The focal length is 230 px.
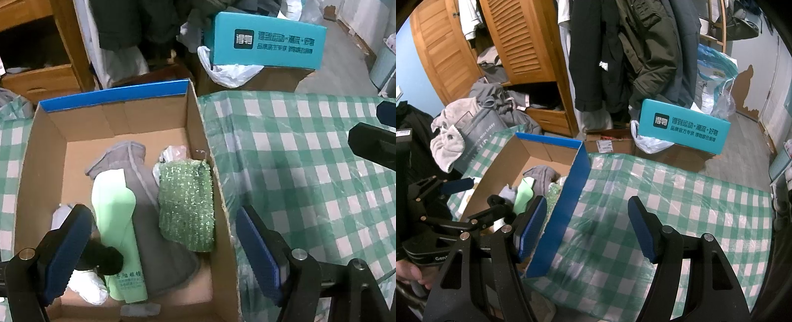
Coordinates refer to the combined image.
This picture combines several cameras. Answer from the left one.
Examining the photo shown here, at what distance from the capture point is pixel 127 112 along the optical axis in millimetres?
328

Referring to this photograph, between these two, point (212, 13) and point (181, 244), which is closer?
point (181, 244)

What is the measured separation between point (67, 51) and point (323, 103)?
757 mm

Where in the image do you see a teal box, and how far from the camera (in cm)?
(267,41), 51.1 cm

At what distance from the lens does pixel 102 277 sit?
25.7 cm

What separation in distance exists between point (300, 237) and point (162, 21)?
55.5 centimetres

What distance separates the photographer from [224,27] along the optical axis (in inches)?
18.65

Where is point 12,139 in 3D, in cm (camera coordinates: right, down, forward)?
(-36.8, -3.8, 34.9)

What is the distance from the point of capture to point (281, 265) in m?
0.07

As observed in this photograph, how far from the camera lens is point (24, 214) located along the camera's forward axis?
208 mm

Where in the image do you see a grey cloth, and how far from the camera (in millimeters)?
[149,223], 277 millimeters

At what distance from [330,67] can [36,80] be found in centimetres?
149.6

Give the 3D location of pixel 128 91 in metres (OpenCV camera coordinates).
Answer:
(-0.091, -0.094, 0.289)

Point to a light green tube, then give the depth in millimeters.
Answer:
(117, 223), 263 millimeters

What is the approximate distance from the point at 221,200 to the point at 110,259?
15.1cm

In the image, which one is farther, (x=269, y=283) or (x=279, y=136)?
(x=279, y=136)

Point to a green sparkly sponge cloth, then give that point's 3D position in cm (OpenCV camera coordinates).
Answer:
(187,204), at (-1.2, 5.0, 25.9)

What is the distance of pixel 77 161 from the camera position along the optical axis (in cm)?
34.9

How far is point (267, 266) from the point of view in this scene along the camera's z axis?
79 mm

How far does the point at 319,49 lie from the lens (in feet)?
1.80

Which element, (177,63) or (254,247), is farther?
(177,63)

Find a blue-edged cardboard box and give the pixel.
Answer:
(201,138)
